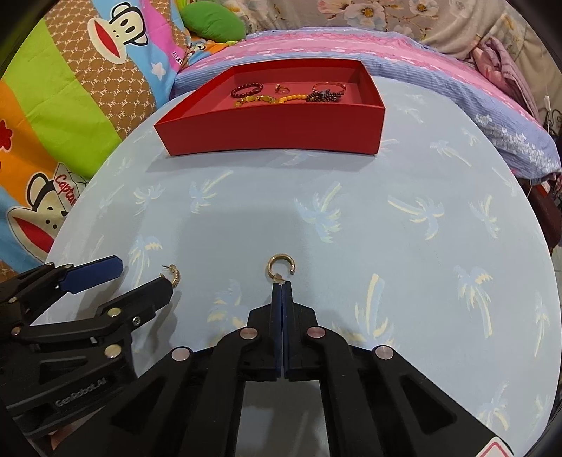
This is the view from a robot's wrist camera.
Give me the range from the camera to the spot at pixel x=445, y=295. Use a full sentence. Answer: Relative to the camera, the spot at pixel x=445, y=295 sits at a depth of 10.9 centimeters.
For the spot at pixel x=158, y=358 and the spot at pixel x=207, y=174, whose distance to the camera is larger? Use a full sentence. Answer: Of the spot at pixel x=158, y=358 and the spot at pixel x=207, y=174, the one farther from the camera is the spot at pixel x=207, y=174.
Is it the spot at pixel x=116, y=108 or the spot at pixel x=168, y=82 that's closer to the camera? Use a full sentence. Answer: Looking at the spot at pixel x=116, y=108 and the spot at pixel x=168, y=82, what sits nearer the lens is the spot at pixel x=116, y=108.
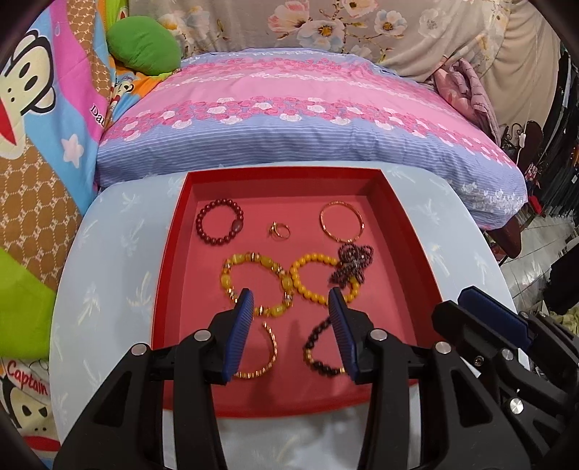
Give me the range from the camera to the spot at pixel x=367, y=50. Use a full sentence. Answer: Relative to the camera, the spot at pixel x=367, y=50 sits at a depth of 77.0 centimeters.
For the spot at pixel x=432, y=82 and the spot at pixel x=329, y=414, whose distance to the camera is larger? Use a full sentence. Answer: Of the spot at pixel x=432, y=82 and the spot at pixel x=329, y=414, the one farther from the camera is the spot at pixel x=432, y=82.
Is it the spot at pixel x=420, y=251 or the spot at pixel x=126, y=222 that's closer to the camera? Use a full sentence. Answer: Looking at the spot at pixel x=420, y=251 and the spot at pixel x=126, y=222, what sits nearer the lens is the spot at pixel x=420, y=251.
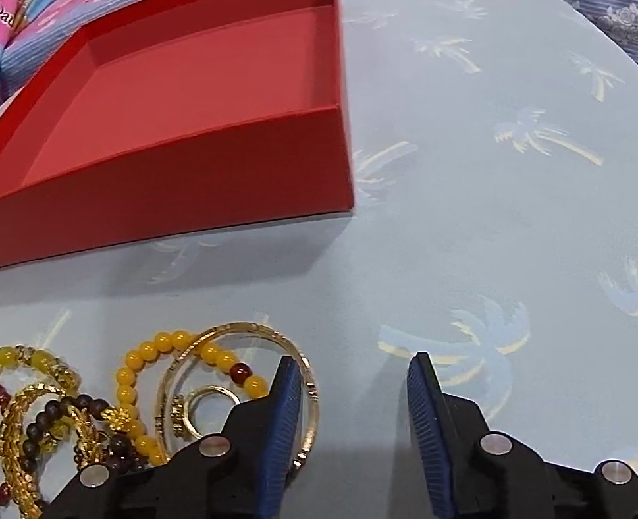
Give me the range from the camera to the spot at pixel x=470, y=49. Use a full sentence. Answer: Relative to the camera, the spot at pixel x=470, y=49 sits at a depth of 22.4 centimeters.
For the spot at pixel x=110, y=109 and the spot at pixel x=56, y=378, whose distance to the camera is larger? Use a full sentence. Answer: Of the spot at pixel x=110, y=109 and the spot at pixel x=56, y=378, the one farther from the camera is the spot at pixel x=110, y=109.
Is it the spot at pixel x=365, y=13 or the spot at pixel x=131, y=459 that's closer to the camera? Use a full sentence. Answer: Looking at the spot at pixel x=365, y=13 and the spot at pixel x=131, y=459, what sits nearer the lens is the spot at pixel x=131, y=459.
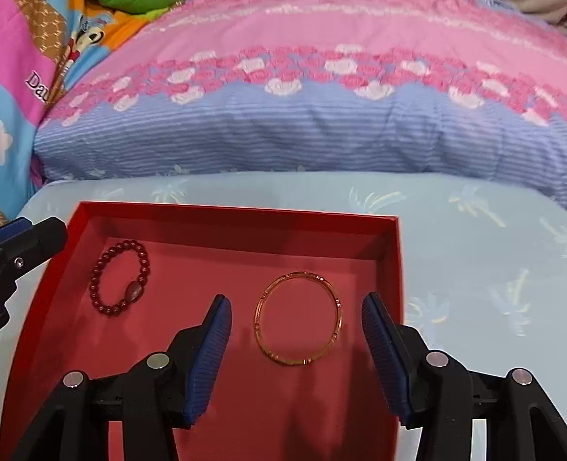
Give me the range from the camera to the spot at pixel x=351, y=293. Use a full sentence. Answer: Relative to the camera, the spot at pixel x=351, y=293 sits at a depth of 19.1 centimeters.
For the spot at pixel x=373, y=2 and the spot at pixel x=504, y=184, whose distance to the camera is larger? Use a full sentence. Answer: Of the spot at pixel x=373, y=2 and the spot at pixel x=504, y=184, the one farther from the camera is the spot at pixel x=373, y=2.
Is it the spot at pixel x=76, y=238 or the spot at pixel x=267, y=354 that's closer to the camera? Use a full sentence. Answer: Looking at the spot at pixel x=76, y=238 and the spot at pixel x=267, y=354, what sits nearer the lens is the spot at pixel x=267, y=354.
